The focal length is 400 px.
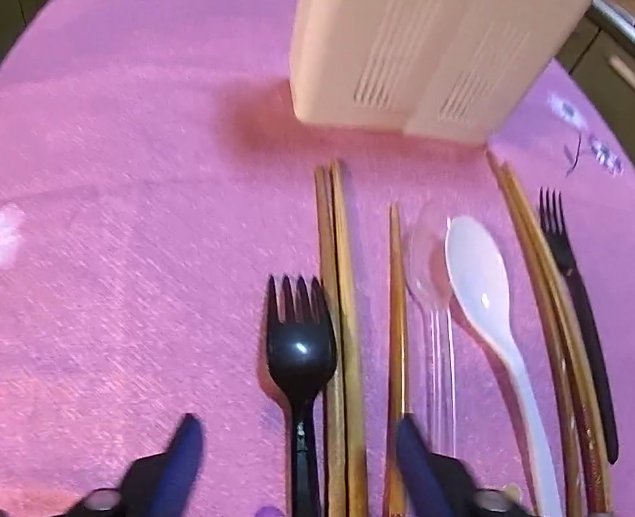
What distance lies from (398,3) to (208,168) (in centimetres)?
12.7

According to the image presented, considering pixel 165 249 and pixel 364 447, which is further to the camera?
pixel 165 249

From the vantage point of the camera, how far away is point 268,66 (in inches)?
10.21

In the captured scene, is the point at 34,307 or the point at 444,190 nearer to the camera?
the point at 34,307

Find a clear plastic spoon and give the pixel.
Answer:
(432,313)

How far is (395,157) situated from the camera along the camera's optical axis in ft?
0.765

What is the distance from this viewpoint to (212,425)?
0.139 meters

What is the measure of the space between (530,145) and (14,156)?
0.362m

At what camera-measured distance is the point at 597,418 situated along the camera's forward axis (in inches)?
6.85

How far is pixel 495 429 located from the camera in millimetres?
161

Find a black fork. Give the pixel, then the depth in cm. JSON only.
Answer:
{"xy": [302, 392], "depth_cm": 14.5}

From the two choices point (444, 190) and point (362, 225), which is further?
point (444, 190)

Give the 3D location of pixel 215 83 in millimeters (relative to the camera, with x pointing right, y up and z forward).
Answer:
(-64, 117, 241)

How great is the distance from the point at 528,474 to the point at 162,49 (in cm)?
35.1

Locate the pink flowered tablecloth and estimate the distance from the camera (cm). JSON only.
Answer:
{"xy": [91, 263], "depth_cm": 16.2}

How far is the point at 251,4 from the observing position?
0.313m

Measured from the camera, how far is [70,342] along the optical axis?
14.3cm

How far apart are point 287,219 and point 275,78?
120 mm

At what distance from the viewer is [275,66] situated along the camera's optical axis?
0.261 meters

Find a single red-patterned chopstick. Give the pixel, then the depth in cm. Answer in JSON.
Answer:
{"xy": [394, 367], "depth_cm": 16.7}

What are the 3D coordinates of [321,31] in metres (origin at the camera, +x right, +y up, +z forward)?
(0.004, 0.119, 0.185)
